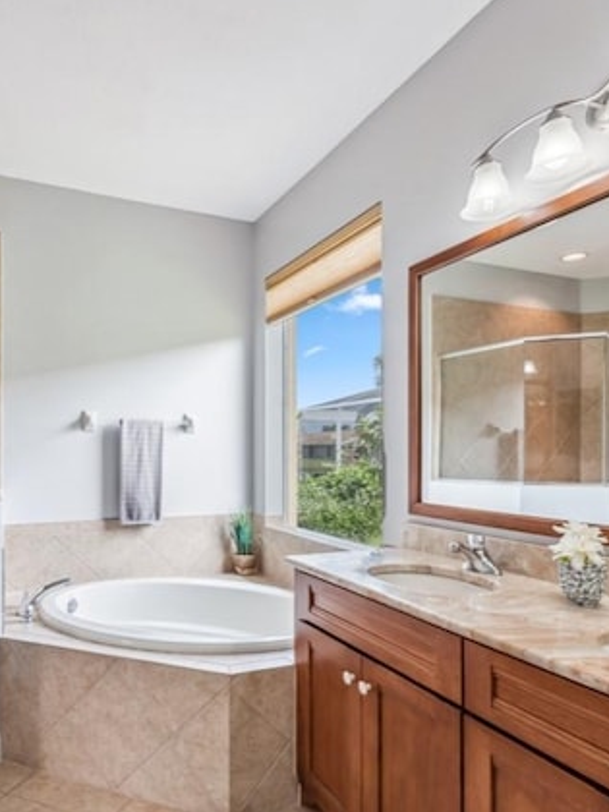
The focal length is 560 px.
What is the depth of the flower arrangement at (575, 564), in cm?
132.8
